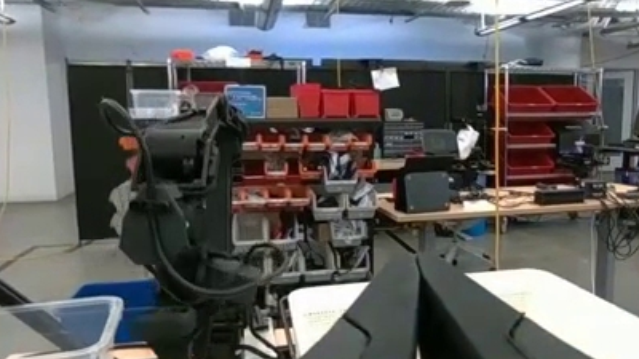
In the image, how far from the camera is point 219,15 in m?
5.68

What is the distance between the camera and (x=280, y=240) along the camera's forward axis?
252.6 cm

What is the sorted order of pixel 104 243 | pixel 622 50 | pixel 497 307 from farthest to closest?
pixel 622 50 → pixel 104 243 → pixel 497 307

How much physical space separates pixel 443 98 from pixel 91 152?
3.45m

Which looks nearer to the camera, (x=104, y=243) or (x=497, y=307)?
(x=497, y=307)

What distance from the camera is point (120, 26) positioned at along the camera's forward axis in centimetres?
565.5

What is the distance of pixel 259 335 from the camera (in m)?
0.91

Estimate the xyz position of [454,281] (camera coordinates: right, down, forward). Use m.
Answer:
(0.023, 0.018, 0.088)

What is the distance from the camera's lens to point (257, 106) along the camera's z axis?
96.16 inches

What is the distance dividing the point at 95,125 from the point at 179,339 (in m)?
4.64

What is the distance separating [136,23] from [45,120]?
1389 mm

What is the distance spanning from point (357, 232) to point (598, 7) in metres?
4.74

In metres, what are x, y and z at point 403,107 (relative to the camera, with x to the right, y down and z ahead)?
(0.889, -0.751, 5.394)

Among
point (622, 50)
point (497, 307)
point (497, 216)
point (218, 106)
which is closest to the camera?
point (497, 307)

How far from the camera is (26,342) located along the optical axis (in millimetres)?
728

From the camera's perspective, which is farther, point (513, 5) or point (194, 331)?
point (513, 5)

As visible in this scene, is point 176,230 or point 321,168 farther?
point 321,168

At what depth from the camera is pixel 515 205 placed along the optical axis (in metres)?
2.60

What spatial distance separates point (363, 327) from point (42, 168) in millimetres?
6286

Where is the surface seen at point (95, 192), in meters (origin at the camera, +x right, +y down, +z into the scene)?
(-2.000, 0.118, 4.802)

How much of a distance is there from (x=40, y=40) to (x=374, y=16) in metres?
3.50

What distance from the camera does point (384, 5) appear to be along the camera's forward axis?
219.40 inches

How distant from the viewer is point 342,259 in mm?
2576
